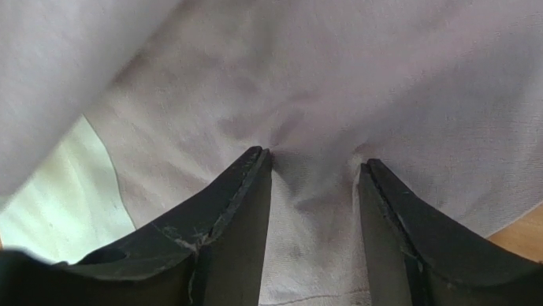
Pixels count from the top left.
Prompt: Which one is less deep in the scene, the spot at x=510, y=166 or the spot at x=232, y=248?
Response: The spot at x=232, y=248, by the look of it.

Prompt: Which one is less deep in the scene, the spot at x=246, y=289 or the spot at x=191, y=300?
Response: The spot at x=191, y=300, by the look of it.

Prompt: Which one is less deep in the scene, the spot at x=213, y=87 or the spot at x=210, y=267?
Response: The spot at x=210, y=267, by the look of it.

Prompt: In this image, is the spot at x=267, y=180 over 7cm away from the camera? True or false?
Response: true

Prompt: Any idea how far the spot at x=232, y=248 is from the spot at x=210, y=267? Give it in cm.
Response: Around 1.5cm, point to point.

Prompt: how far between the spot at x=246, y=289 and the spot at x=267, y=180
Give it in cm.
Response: The distance is about 4.2cm.

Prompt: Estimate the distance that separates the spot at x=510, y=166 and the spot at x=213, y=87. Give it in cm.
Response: About 9.1cm apart.

